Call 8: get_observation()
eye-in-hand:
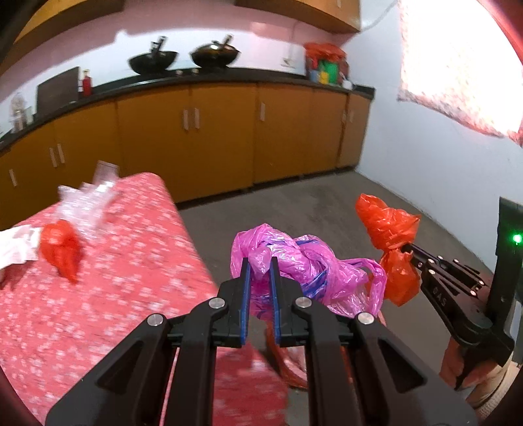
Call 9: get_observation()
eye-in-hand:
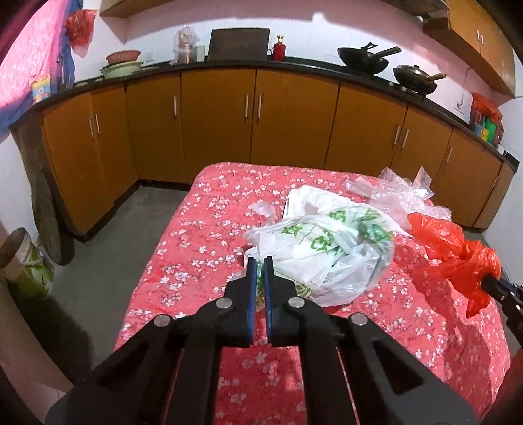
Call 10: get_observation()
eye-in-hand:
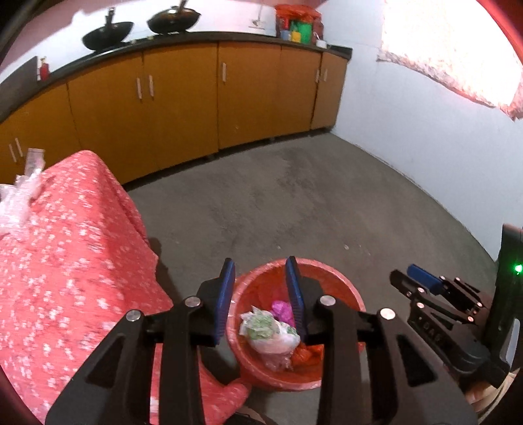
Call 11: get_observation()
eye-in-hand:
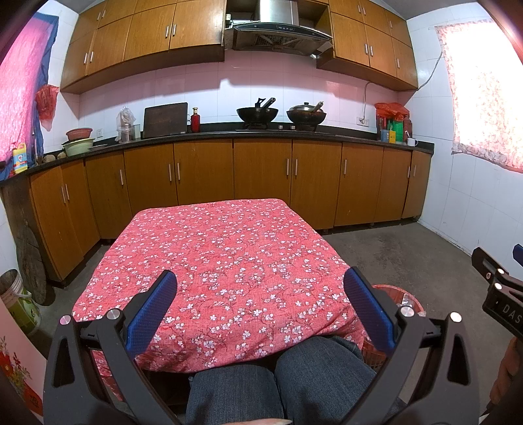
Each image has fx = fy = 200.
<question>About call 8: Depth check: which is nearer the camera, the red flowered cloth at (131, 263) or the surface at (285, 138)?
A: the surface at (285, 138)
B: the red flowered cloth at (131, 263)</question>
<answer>B</answer>
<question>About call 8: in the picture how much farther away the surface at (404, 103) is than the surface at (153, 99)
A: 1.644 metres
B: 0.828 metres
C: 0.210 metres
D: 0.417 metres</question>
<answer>D</answer>
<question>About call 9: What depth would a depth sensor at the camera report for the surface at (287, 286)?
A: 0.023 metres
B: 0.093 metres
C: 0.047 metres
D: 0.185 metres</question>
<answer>B</answer>
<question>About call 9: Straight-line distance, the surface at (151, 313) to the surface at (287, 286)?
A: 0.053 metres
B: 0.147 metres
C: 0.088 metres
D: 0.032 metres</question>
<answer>B</answer>
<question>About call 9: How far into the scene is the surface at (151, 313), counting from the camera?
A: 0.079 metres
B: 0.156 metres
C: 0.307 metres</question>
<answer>B</answer>
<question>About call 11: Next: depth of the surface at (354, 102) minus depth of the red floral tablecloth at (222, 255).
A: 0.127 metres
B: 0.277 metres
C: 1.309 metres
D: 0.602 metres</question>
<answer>C</answer>
